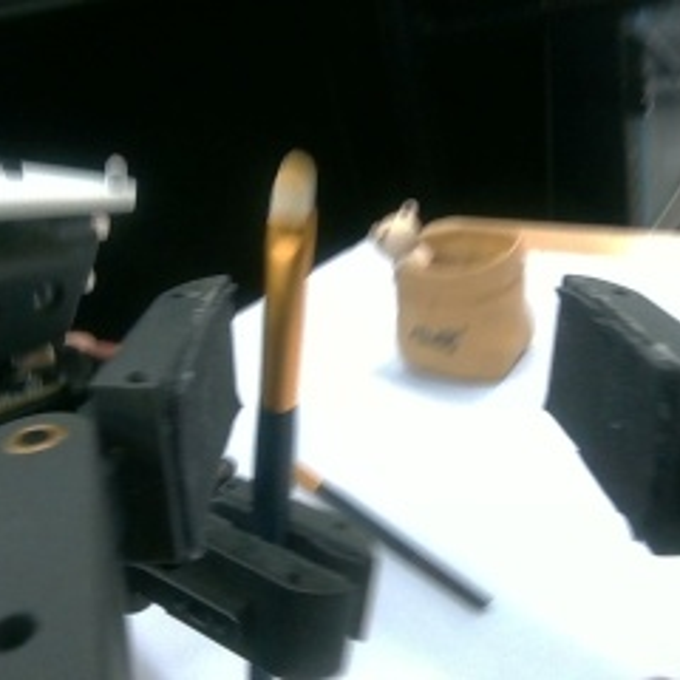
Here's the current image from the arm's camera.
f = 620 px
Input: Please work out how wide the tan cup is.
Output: Approximately 7.4 cm
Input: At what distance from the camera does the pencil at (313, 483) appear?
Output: Approximately 32.2 cm
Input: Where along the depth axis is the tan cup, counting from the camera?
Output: Approximately 34.1 cm
